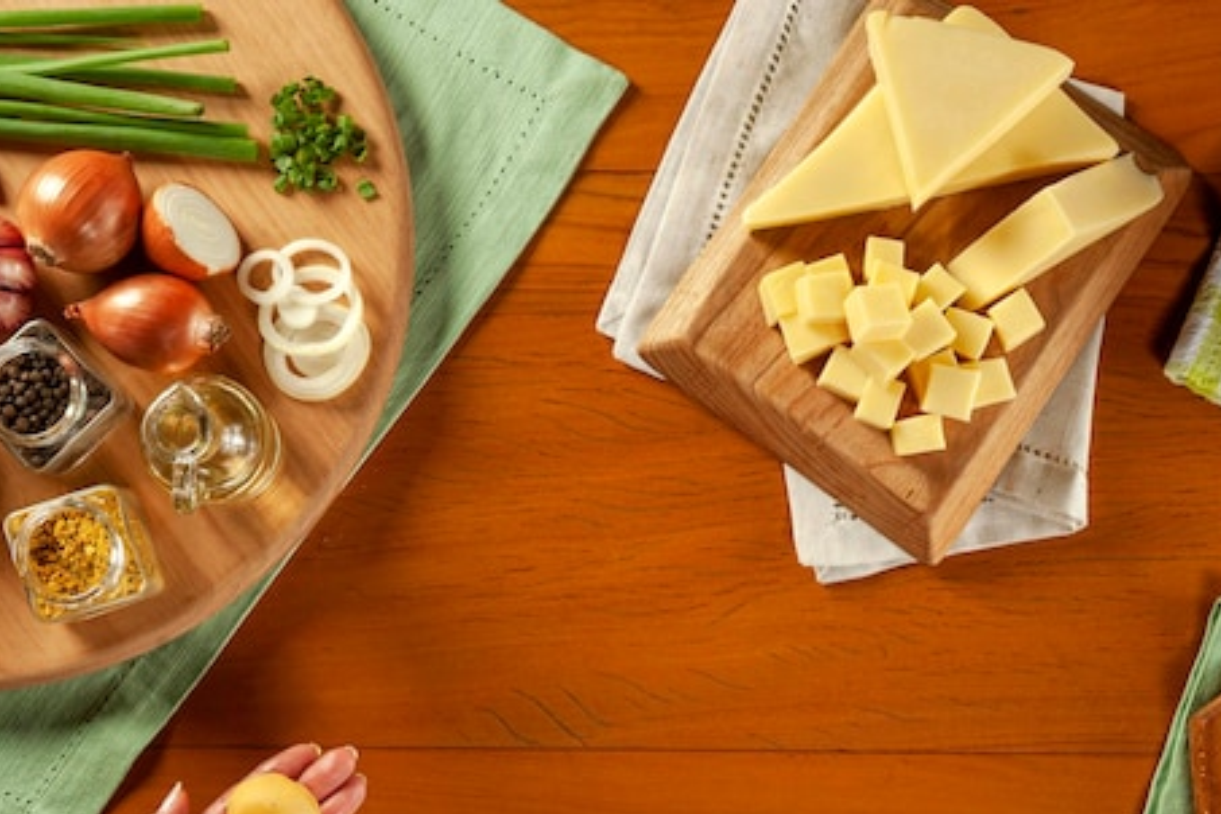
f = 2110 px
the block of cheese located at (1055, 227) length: 0.091 m
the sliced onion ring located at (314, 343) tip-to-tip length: 0.043 m
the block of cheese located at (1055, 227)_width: 0.030 m
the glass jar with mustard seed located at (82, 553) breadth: 0.054 m
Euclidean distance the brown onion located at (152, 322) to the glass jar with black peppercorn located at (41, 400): 0.055 m
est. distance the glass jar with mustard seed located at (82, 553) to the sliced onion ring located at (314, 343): 0.130 m
